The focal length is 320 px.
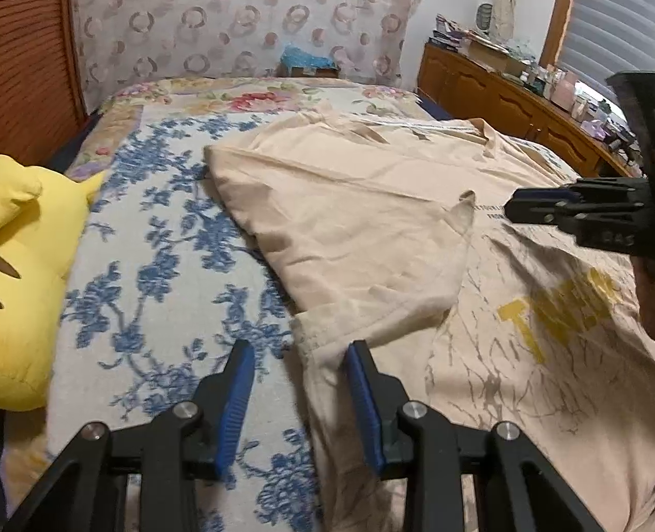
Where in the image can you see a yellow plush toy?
(1, 286)

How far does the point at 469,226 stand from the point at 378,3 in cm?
217.9

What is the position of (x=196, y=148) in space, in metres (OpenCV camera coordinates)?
(-0.114, -0.105, 0.251)

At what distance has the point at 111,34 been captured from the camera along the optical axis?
119.0 cm

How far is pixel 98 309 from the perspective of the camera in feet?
0.45

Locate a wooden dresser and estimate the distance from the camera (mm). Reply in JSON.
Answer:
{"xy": [512, 100], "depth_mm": 1352}

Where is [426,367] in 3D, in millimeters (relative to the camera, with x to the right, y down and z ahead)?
(48, 48, 141)

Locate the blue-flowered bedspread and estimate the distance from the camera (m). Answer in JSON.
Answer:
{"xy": [161, 286], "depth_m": 0.153}

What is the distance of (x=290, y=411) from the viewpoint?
0.12 m

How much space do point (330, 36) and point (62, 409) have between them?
2.25 metres

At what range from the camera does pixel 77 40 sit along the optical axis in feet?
3.60

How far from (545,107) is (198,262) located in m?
1.75

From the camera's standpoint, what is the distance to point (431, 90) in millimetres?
1988

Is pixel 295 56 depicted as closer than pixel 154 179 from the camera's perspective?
No

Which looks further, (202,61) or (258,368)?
(202,61)

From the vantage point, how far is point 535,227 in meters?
0.25

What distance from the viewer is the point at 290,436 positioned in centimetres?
11.7

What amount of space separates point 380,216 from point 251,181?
0.292ft

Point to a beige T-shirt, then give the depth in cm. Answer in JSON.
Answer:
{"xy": [487, 297], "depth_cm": 18.5}

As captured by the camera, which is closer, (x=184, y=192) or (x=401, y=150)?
(x=184, y=192)

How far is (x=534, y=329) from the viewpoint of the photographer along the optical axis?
0.17m
